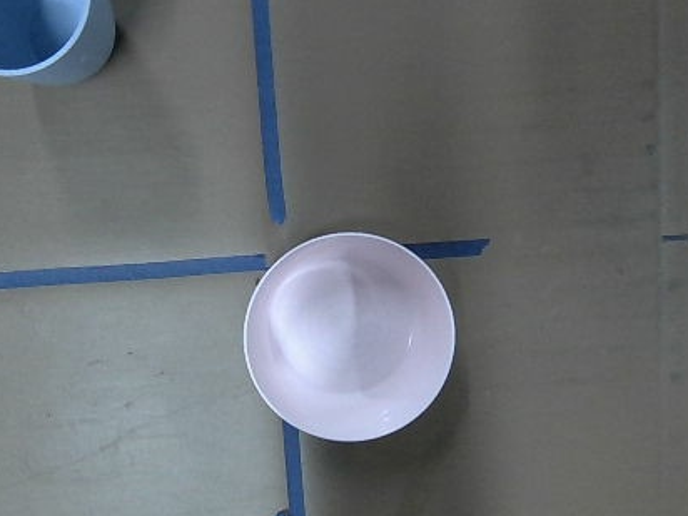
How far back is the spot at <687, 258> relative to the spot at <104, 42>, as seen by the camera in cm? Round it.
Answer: 8
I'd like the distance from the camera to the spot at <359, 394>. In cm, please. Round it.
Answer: 47
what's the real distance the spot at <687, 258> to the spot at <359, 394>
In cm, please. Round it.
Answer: 22
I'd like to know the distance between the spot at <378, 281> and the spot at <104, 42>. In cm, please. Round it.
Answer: 20
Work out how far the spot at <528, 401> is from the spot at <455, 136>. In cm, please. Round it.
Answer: 17
